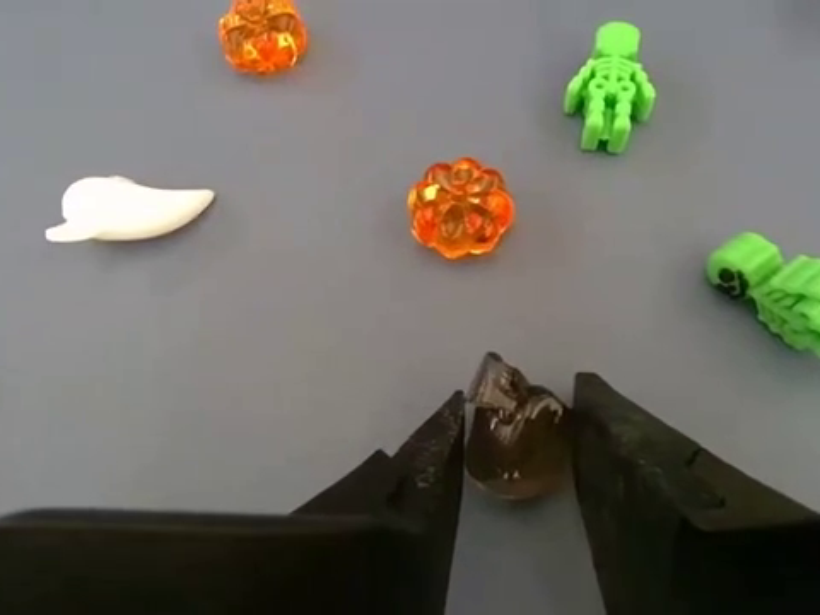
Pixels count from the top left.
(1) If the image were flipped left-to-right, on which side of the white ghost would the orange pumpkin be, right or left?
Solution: left
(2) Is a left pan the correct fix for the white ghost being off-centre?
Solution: yes
